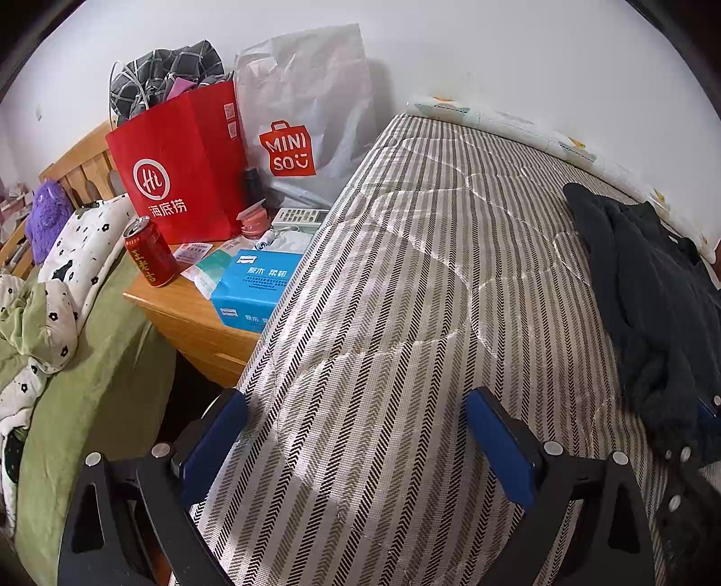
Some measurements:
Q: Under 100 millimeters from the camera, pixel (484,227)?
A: no
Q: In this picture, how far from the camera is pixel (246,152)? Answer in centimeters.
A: about 38.5 centimeters
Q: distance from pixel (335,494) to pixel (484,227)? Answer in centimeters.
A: about 18.5 centimeters
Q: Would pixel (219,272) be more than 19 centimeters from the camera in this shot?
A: yes
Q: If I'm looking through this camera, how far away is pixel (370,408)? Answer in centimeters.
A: about 10.5 centimeters
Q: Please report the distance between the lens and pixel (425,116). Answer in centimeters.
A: about 34.3 centimeters
